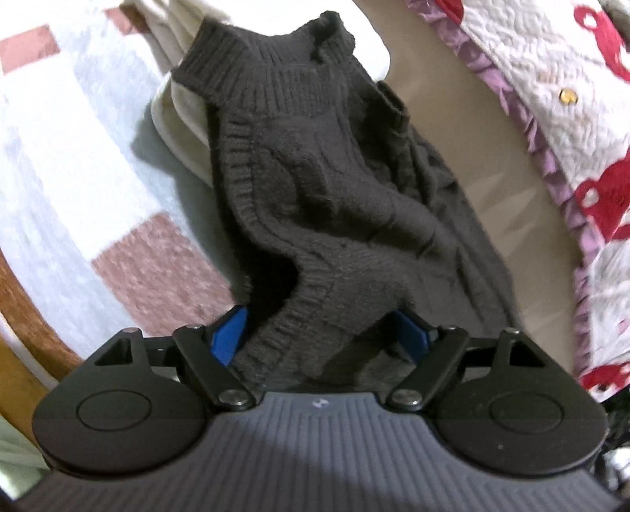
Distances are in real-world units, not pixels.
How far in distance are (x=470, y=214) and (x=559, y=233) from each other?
0.267m

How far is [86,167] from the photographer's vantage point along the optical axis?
0.382ft

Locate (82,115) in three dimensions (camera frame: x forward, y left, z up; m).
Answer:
(0.120, 0.142, 0.082)

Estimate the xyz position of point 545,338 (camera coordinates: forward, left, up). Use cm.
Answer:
(57.5, -60.2, -23.2)

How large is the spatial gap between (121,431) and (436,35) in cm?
62.0

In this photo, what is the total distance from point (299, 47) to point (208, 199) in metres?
0.125

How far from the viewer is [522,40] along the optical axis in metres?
0.329

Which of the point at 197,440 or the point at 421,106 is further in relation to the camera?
the point at 421,106

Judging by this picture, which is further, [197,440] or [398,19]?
[398,19]

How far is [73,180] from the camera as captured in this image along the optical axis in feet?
0.361

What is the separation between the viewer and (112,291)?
11.0cm

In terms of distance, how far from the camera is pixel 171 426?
4.7 centimetres

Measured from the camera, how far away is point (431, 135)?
51.5cm

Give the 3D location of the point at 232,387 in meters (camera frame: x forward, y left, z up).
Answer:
(0.064, 0.021, -0.033)

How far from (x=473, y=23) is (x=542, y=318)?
2.232 feet

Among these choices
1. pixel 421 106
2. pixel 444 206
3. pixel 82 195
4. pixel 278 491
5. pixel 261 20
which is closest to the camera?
pixel 278 491

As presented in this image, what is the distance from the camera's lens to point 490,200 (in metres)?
0.517

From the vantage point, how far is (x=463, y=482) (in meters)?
0.034

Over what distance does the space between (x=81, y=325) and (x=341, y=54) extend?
0.242 metres

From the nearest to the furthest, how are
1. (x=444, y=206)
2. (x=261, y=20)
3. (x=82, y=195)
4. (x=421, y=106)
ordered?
(x=82, y=195)
(x=261, y=20)
(x=444, y=206)
(x=421, y=106)

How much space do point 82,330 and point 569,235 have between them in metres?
0.734

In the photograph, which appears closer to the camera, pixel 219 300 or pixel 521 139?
pixel 219 300

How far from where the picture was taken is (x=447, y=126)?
1.608 ft
